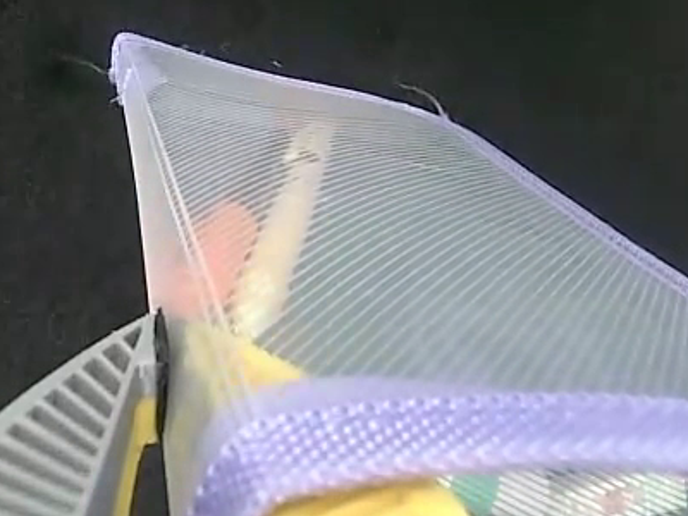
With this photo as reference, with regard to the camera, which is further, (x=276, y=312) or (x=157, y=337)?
(x=276, y=312)

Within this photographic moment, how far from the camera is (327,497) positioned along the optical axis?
8.9cm

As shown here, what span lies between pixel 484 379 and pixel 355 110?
0.397ft

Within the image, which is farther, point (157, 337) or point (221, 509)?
point (157, 337)

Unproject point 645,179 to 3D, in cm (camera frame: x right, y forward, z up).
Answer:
(12.1, 33.1, 3.2)

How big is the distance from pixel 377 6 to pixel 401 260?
12.4cm

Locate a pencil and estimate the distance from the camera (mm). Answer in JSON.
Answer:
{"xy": [281, 215], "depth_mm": 222}

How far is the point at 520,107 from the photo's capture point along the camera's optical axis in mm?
315

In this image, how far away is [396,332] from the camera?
0.20 m

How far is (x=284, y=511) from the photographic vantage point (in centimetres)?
8.8

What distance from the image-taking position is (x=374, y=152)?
10.33 inches

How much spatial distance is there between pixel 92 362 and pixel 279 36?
0.20 metres

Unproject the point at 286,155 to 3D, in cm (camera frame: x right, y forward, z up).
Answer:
(-1.8, 24.5, 3.2)

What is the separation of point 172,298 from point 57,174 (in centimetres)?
13.9

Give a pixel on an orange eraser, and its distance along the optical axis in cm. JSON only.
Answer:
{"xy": [215, 239], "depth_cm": 20.4}

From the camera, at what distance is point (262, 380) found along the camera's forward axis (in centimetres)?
10.3

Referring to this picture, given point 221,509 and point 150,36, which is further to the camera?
point 150,36

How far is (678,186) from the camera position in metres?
0.34

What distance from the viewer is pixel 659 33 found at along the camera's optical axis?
13.17 inches
